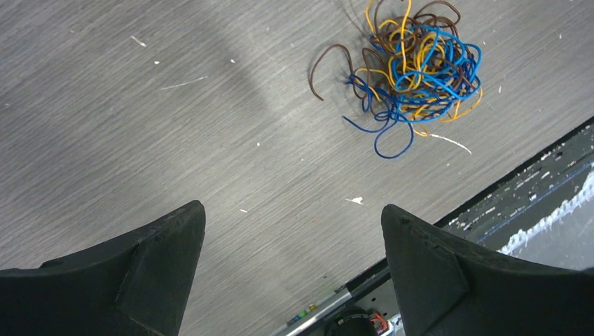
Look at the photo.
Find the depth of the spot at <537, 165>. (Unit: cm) It's 38.4 cm away.
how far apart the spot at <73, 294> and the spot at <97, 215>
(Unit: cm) Roughly 23.5 cm in a straight line.
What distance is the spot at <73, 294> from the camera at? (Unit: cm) That's 6.2 cm.
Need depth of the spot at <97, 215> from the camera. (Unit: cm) It's 26.0 cm away.
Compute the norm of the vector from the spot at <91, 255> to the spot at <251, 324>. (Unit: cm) Approximately 32.7 cm.
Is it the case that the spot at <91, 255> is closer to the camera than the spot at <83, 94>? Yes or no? Yes
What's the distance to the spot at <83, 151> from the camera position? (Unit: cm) 23.6 cm or so.
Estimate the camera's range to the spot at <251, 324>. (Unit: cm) 36.4 cm or so.
